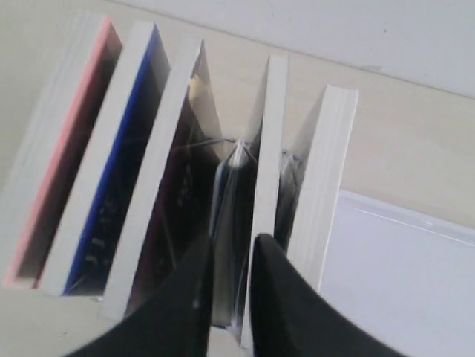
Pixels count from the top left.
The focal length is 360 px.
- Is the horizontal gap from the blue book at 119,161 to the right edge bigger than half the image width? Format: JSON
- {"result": "yes"}
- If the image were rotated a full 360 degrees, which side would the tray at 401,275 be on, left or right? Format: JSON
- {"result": "right"}
